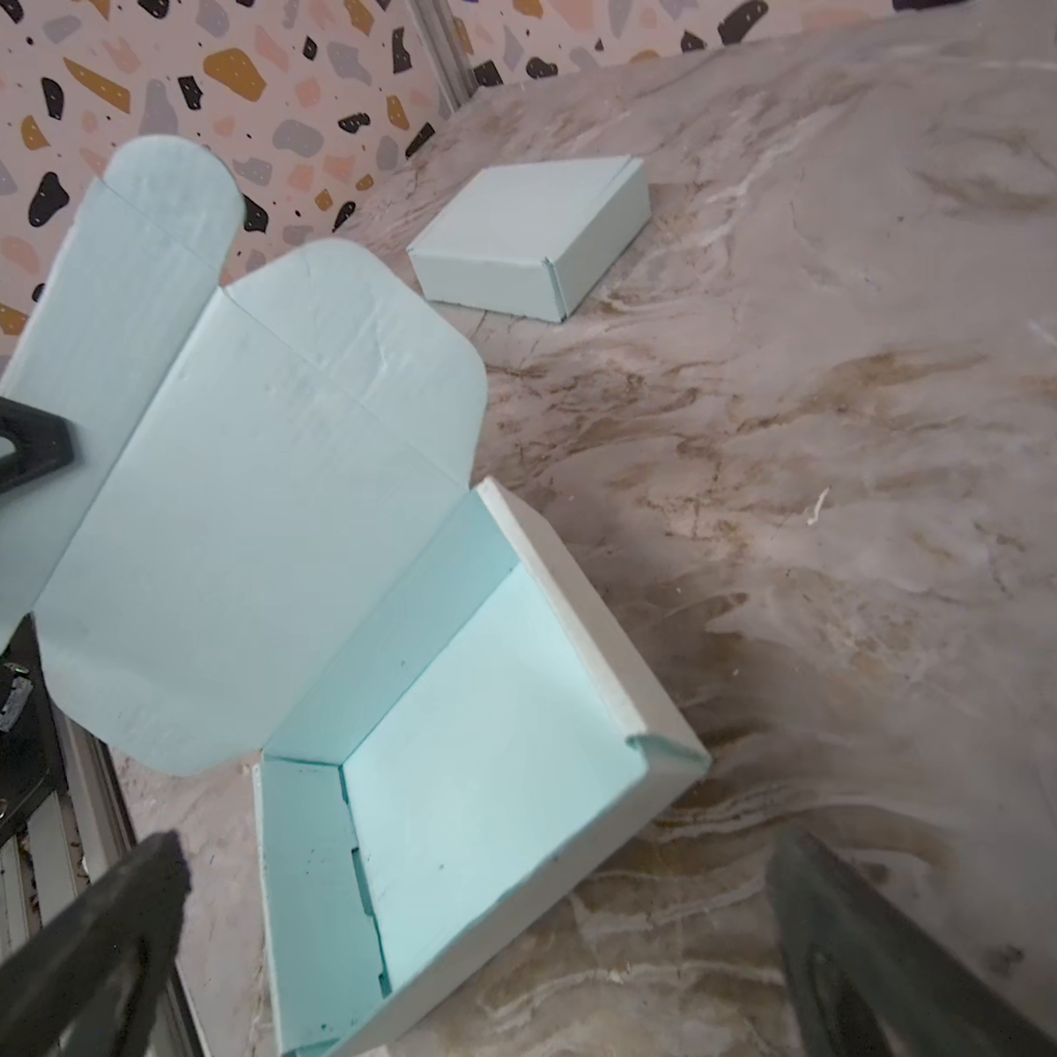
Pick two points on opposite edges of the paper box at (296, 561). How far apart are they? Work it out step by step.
Real size ≈ 20.2 cm
Opposite edges: (94, 732), (484, 404)
Size in the image = √((484 - 94)² + (732 - 404)²) = 510 px
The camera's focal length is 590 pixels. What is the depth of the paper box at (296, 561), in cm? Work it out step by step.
Distance = focal length × real size / size in the image = 590 × 20.2 / 510 = 23.4 cm
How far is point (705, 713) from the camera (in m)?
0.219
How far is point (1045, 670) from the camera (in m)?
0.183
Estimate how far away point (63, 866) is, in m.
0.316
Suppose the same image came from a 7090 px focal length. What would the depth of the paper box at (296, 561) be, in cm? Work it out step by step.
Distance = focal length × real size / size in the image = 7090 × 20.2 / 510 = 280.8 cm
